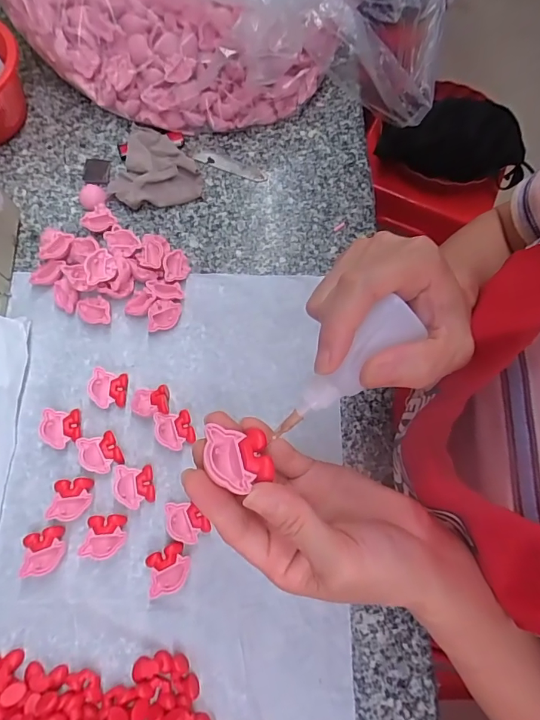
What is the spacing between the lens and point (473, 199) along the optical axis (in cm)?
78.3

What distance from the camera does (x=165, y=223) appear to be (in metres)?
0.462

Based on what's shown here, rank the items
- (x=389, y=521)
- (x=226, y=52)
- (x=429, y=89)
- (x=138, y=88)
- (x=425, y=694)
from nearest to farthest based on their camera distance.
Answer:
(x=389, y=521), (x=425, y=694), (x=226, y=52), (x=138, y=88), (x=429, y=89)

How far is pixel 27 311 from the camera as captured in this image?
0.421 m

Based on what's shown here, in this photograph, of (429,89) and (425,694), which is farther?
(429,89)

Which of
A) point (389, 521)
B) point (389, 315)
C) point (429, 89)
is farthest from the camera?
point (429, 89)

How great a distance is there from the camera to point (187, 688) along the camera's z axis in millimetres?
325

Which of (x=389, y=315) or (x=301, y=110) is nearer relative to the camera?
(x=389, y=315)

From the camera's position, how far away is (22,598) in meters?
0.340

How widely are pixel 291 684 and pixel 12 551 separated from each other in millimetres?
253

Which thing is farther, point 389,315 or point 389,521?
point 389,521

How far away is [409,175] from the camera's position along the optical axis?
0.767m

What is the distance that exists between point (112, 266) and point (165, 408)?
15.1cm

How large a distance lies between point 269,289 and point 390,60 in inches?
13.59

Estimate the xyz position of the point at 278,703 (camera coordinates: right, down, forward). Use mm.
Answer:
(6, 264, 326)

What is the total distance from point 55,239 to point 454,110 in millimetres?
681

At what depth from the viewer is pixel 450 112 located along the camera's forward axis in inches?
28.18

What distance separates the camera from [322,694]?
1.085ft

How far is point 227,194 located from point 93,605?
0.421m

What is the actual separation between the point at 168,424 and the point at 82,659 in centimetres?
19.3

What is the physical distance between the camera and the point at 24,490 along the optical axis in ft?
1.214

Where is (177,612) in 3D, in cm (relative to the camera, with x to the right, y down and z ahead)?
(-7.5, 20.4, 34.2)

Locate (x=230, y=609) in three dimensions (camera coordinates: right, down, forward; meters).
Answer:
(-0.032, 0.203, 0.344)
